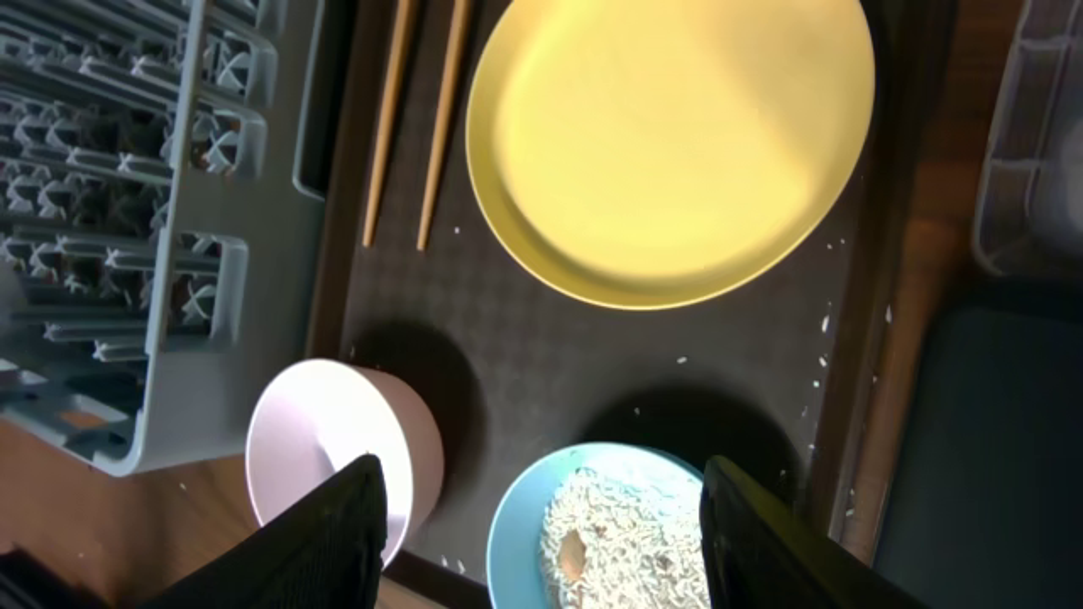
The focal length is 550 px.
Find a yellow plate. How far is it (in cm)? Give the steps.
Location: (670, 112)
Edges: (467, 154), (858, 154)
Size in pixels = 858 - 467 = 391 px
True size ~ 17.9 cm
Distance = focal length * true size / size in pixels = 550 * 17.9 / 391 = 25.2 cm
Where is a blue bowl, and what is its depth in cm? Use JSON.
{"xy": [626, 462], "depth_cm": 26.0}
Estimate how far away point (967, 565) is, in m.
0.21
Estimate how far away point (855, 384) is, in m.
0.23
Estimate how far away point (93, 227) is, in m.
0.44
